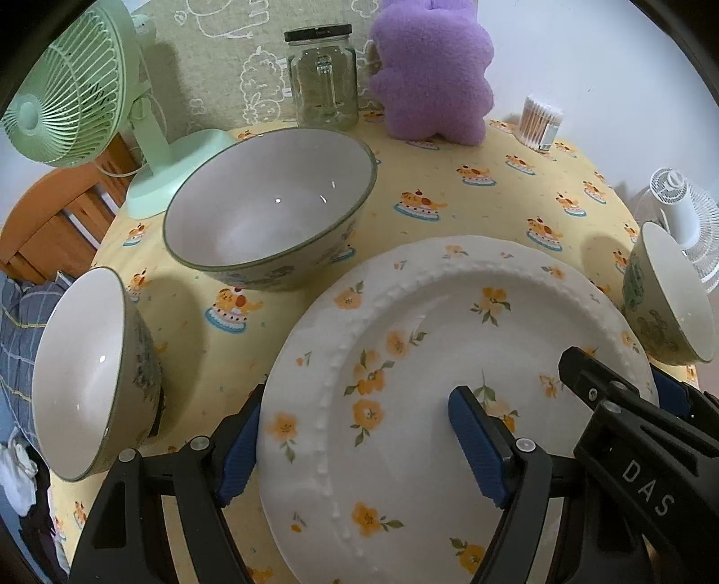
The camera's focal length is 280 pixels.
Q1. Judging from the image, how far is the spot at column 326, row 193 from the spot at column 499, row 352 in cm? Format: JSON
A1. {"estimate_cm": 14.0}

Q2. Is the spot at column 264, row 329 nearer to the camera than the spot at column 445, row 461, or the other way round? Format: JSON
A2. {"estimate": "spot at column 445, row 461"}

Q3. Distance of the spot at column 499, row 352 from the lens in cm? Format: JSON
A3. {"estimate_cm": 13.1}

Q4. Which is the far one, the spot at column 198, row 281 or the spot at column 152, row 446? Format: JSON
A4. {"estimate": "spot at column 198, row 281"}

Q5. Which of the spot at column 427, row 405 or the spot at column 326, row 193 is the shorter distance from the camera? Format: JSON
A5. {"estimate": "spot at column 427, row 405"}

